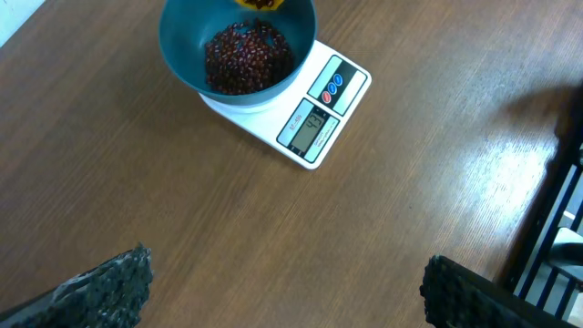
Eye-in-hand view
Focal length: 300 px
Sideways adjustment for the white scale at (342, 96), in cm? Return JSON. Positive means right.
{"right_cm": 6.4}

Report the distance the white scale at (342, 96) lies ahead of the fingertips along the gripper's heading. (Unit: cm) Return JSON.
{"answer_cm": 31.3}

